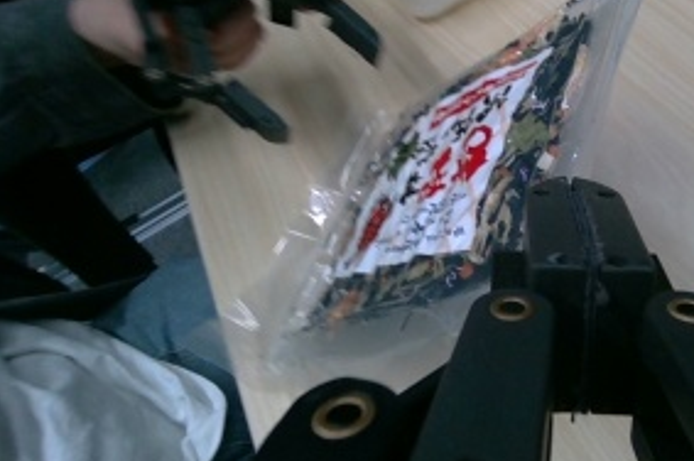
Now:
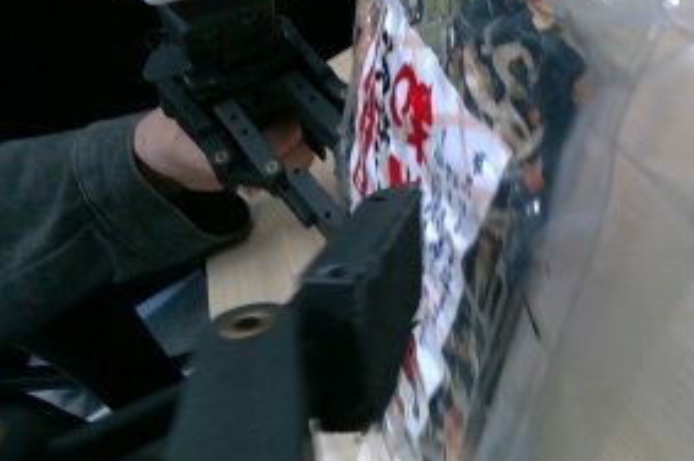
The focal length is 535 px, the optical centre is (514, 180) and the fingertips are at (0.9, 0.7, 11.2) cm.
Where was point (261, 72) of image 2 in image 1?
out of view
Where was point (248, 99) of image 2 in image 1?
[209, 5]
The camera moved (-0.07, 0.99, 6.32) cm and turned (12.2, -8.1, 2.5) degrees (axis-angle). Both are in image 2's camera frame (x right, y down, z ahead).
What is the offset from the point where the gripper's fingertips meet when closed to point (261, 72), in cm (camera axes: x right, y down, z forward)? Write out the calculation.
In image 1: out of view, so can't triangulate
Estimated depth ≈ 26.4 cm
Right of the camera = (x - centre x) · depth / focal length = (261 - 514) · 26.4 / 535 = -12.5 cm
Down from the camera = (y - centre y) · depth / focal length = (72 - 180) · 26.4 / 535 = -5.3 cm
From the fingertips = (right, down, depth) - fingertips = (-12.5, -5.3, 26.4) - (0.9, 0.7, 11.2) = (-13.4, -6.0, 15.2) cm
Is that point where the fingertips would close? no
